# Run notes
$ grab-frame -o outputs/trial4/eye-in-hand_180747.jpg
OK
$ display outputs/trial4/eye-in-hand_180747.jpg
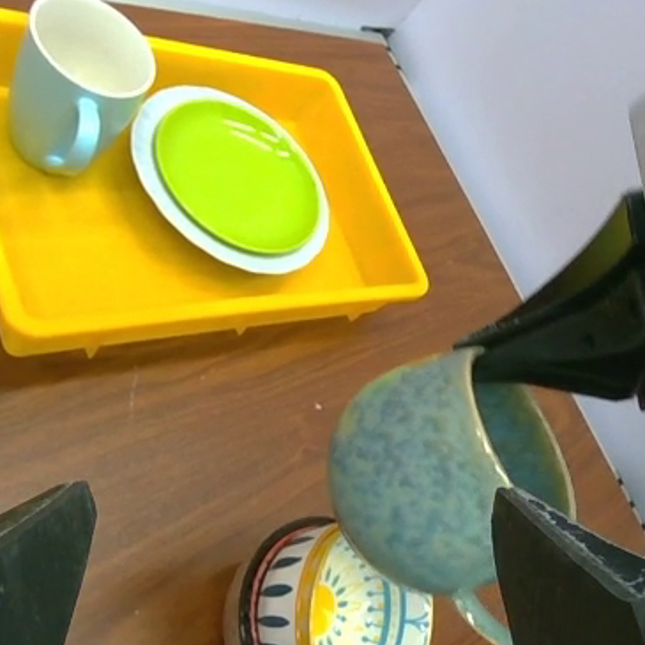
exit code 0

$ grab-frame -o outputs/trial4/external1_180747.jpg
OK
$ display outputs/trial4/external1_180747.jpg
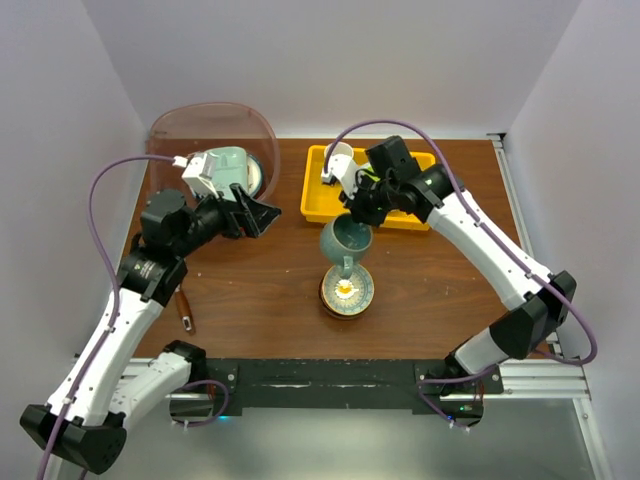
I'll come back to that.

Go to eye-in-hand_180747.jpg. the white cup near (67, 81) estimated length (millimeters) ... 121
